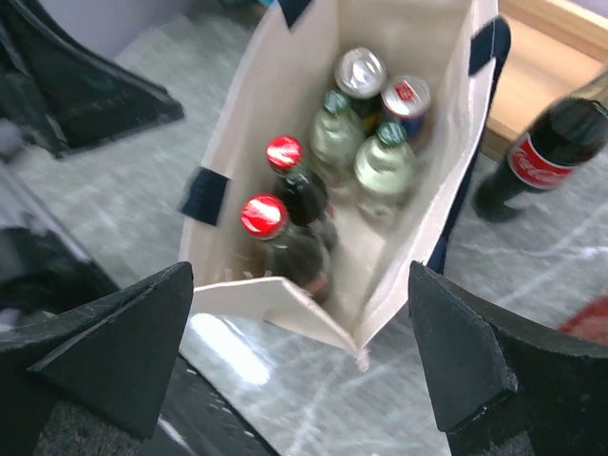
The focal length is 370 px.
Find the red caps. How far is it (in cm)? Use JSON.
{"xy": [264, 215], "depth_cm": 21.8}
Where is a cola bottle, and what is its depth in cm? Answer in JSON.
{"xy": [533, 161], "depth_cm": 34.6}
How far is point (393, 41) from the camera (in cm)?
39.6
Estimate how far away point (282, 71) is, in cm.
34.2
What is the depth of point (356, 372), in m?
0.454
